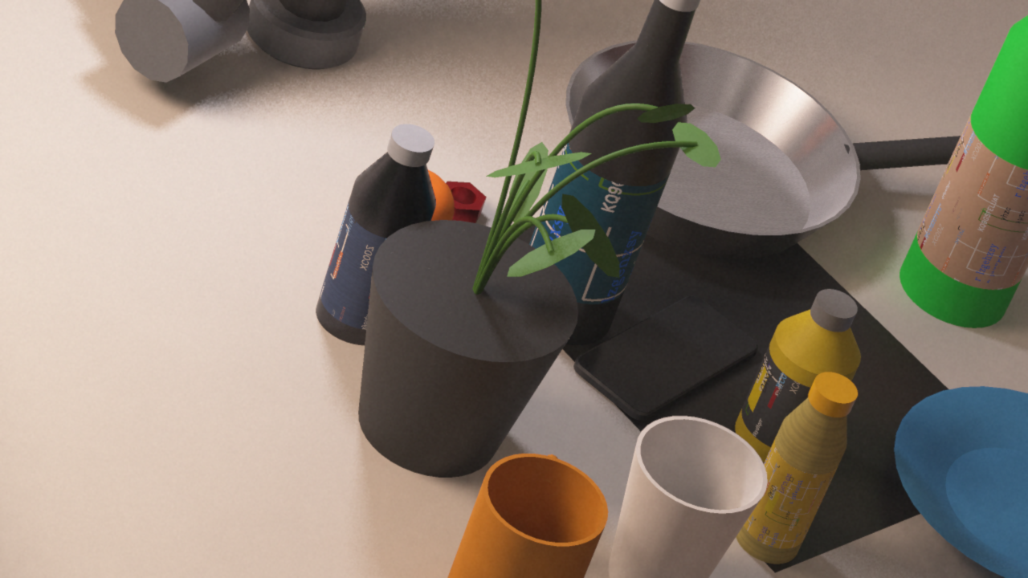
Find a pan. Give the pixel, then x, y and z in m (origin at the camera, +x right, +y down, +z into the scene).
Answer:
(763,156), at (0.199, -0.105, 2.488)

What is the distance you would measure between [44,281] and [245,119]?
0.265 metres

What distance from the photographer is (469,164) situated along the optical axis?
7.814 ft

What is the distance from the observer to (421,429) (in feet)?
6.787

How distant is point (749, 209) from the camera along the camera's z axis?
242.9cm

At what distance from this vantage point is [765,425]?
2192 mm

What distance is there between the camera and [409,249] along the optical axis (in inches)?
81.71

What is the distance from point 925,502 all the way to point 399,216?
42.6 cm

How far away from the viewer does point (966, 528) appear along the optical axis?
7.240 feet

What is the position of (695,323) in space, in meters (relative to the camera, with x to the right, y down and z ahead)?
(0.133, 0.026, 2.294)

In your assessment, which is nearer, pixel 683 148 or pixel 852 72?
pixel 683 148

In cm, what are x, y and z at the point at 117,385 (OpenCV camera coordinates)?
(-26.5, 6.5, 208.6)

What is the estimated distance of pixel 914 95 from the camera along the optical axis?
2625 mm

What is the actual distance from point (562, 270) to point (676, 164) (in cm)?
27.0

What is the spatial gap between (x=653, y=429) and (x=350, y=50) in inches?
20.63

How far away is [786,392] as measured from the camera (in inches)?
85.40

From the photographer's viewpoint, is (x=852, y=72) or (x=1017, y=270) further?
(x=852, y=72)

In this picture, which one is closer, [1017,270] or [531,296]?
[531,296]
